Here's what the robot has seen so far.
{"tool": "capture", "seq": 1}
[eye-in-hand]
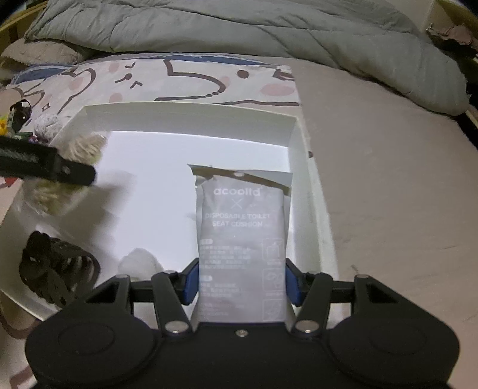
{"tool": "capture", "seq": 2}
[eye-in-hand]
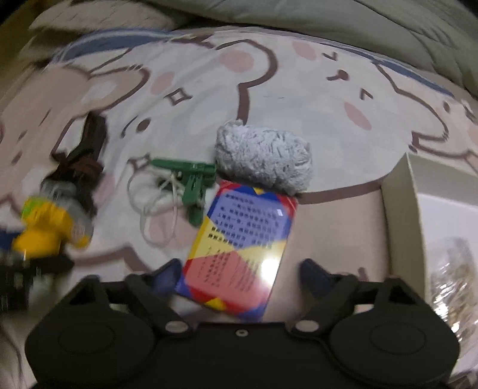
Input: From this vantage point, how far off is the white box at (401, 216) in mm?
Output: about 143 millimeters
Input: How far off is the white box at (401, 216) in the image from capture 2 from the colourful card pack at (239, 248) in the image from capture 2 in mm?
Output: about 127 millimeters
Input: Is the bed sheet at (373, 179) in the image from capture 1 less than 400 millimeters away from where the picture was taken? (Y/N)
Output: Y
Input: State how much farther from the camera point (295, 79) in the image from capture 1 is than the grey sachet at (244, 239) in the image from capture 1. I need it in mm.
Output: about 337 millimeters
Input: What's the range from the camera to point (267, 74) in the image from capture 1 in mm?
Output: about 404 millimeters
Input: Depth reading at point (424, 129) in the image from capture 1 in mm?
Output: about 456 millimeters
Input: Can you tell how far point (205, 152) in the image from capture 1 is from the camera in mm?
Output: about 271 millimeters
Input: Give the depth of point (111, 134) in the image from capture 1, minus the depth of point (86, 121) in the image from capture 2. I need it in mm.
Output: 96 millimeters
